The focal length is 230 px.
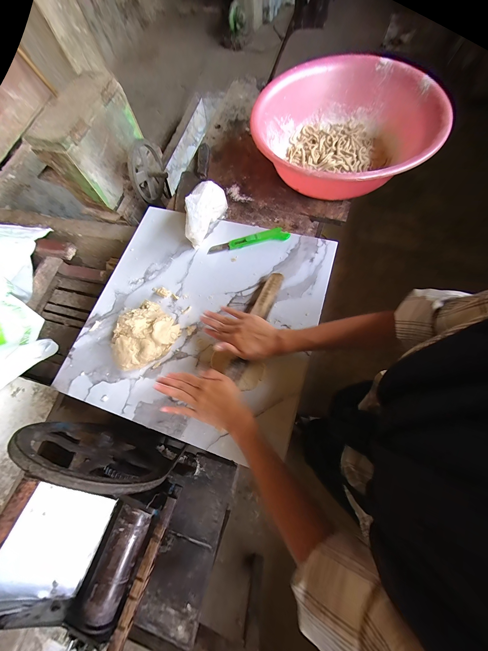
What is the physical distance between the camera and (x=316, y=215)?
56.2 centimetres

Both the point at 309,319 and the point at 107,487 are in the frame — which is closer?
the point at 107,487

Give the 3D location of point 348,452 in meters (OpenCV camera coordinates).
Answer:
(0.192, 0.235, 0.418)

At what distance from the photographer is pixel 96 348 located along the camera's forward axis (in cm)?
49.5

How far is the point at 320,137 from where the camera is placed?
0.622 metres

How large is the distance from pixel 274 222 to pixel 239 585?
1389mm

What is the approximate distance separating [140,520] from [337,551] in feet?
1.031

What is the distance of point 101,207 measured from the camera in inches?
32.94

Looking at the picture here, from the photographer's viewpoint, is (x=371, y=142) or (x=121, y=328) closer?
(x=121, y=328)

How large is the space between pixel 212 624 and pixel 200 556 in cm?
71.8

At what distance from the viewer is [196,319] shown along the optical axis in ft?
1.621

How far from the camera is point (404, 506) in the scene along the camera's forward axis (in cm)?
35.5

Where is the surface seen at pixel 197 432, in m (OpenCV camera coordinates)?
(-0.086, 0.199, 0.423)

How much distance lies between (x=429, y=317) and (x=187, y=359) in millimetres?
402

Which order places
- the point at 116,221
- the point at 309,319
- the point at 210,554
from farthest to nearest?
the point at 116,221, the point at 210,554, the point at 309,319

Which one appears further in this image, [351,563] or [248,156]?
[248,156]

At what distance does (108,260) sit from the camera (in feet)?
3.351

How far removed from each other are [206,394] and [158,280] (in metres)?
0.303

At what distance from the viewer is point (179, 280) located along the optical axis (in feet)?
1.735

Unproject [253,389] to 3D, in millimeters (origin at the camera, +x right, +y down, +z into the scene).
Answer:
(19, 122, 433)

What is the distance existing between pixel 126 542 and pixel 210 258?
0.548 meters

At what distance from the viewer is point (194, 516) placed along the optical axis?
22.22 inches

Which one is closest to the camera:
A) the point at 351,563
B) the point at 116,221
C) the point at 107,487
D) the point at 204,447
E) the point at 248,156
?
the point at 351,563
